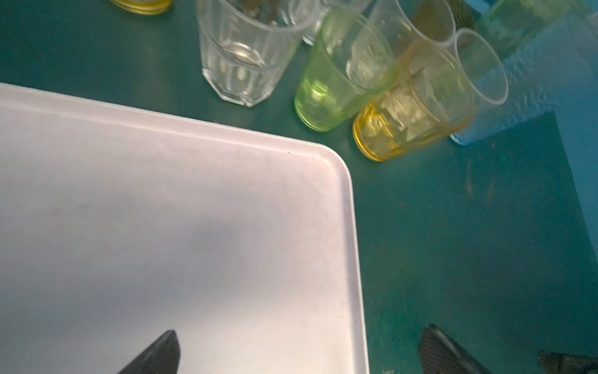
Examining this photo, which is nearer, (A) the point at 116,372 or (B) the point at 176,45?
(A) the point at 116,372

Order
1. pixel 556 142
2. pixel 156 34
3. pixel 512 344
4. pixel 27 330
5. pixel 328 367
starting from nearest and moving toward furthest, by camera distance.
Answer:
1. pixel 27 330
2. pixel 328 367
3. pixel 156 34
4. pixel 512 344
5. pixel 556 142

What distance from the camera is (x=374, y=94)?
20.3 cm

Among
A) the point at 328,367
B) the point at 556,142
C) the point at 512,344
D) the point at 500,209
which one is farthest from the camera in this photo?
the point at 556,142

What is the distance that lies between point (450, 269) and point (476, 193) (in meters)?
0.125

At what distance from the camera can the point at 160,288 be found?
16.0cm

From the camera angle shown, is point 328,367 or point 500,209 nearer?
point 328,367

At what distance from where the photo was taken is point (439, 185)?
0.311 metres

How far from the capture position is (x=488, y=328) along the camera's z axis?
276mm

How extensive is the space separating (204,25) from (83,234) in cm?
15.3

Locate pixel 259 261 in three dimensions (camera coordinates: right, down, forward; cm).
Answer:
(-3.3, 5.7, 19.3)

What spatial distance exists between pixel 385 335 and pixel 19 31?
0.369 meters

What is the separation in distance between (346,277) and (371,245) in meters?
0.044

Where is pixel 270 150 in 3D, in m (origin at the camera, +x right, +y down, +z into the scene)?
(-0.027, -0.031, 0.225)

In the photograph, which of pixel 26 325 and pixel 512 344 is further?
pixel 512 344

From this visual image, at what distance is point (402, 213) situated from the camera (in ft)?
0.891

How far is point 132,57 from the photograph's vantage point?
20.2cm

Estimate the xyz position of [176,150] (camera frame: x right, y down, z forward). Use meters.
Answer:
(-0.097, -0.026, 0.191)

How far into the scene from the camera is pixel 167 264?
166 millimetres

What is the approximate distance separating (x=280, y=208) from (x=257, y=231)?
0.028m

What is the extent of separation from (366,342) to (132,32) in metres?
0.320

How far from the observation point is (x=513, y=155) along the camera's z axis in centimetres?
41.2

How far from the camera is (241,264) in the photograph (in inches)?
7.32
